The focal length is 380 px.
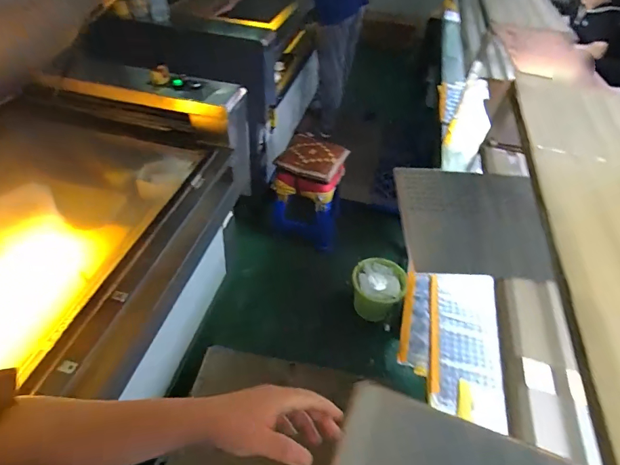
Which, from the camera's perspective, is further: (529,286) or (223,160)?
(223,160)

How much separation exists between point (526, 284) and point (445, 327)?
1.025 feet

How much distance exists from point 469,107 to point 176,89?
1155mm

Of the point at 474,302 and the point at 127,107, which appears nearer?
the point at 474,302

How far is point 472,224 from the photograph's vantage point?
2.871 feet

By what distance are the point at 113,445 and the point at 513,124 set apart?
1190 millimetres

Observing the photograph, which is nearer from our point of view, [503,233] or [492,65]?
[503,233]

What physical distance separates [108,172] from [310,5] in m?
1.59

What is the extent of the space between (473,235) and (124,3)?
1.78 meters

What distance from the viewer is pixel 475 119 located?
1.53 metres

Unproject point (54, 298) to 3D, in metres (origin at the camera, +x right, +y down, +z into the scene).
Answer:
(-0.820, 0.211, 1.221)

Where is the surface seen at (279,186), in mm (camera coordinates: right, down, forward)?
(-158, -240, 1966)

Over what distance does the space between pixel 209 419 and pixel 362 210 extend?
2.03 meters

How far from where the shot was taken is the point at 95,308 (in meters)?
0.81

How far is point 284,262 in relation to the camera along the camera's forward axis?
209.0cm

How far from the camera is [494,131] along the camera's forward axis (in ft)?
3.71

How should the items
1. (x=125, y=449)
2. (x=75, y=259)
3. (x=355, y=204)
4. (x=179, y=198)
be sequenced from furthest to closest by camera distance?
(x=355, y=204), (x=75, y=259), (x=179, y=198), (x=125, y=449)

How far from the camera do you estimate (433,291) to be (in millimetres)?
1080

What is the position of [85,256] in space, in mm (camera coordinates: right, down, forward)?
(-726, 78, 1227)

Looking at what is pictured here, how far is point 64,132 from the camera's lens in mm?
1223

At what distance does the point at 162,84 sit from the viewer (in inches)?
48.63

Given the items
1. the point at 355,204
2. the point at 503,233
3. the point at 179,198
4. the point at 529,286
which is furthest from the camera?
the point at 355,204

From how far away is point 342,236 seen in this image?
2286 mm
